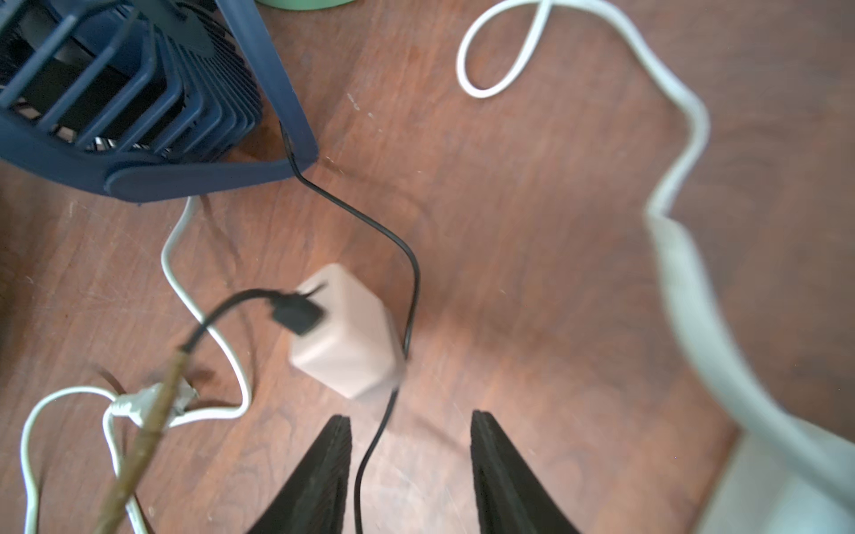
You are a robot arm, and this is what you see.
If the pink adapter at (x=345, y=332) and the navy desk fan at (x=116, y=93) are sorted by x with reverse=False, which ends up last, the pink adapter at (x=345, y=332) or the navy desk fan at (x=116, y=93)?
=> the pink adapter
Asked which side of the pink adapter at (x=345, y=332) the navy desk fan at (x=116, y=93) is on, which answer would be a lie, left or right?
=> right
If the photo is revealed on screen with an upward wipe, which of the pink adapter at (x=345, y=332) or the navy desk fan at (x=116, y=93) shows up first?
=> the pink adapter
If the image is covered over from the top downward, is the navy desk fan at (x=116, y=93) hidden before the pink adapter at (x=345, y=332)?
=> yes
